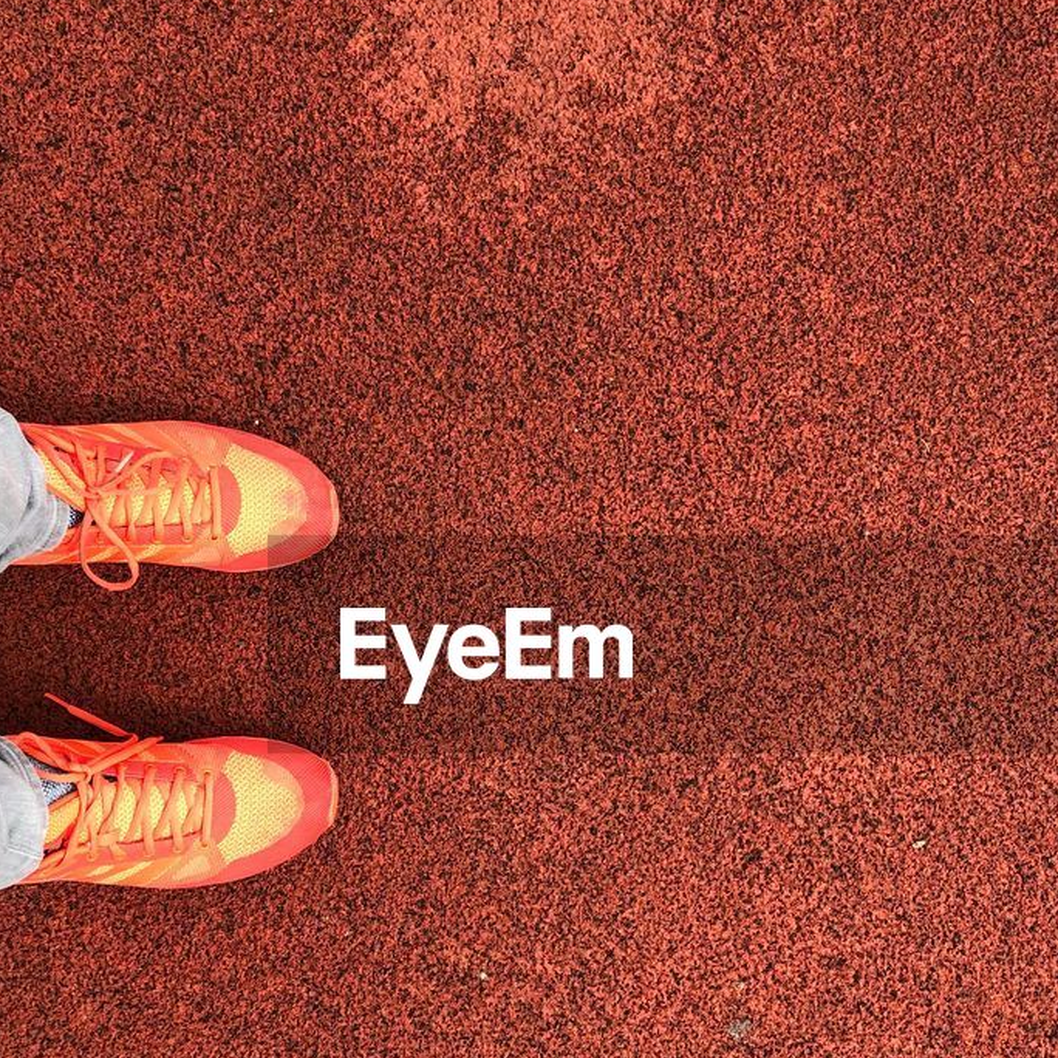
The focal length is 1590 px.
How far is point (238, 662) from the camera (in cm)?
110.9
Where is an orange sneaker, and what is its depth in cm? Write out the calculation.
Position in the image: (180, 500)
Opposite edges: (50, 483), (339, 511)
Span in the image = √((339 − 50)² + (511 − 483)²) = 290 px
Actual span ≈ 19.5 cm
Distance = focal length × actual span ÷ span in the image = 1590 × 19.5 ÷ 290 = 106.9 cm
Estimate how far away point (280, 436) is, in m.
1.10
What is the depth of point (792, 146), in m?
1.10
